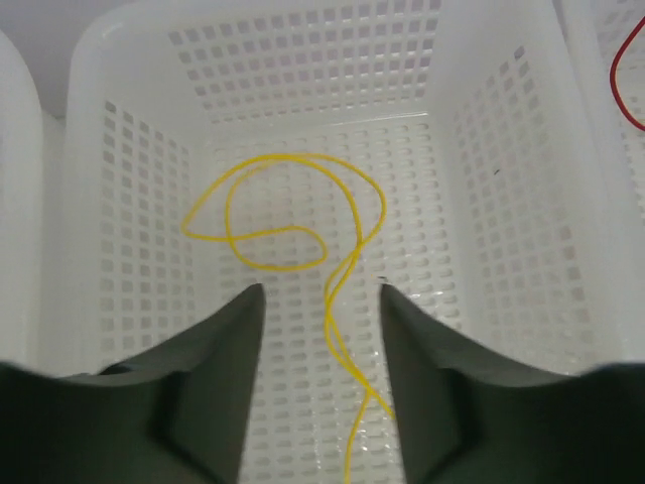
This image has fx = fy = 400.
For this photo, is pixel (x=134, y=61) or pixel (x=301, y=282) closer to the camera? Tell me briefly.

Going with pixel (x=134, y=61).

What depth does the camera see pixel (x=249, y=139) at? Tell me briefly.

Approximately 12.1 inches.

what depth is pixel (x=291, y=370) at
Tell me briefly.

Depth: 10.9 inches.

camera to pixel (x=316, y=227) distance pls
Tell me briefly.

Somewhere near 11.5 inches.

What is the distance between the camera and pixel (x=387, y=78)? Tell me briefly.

Maybe 10.9 inches.

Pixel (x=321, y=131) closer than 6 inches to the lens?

No

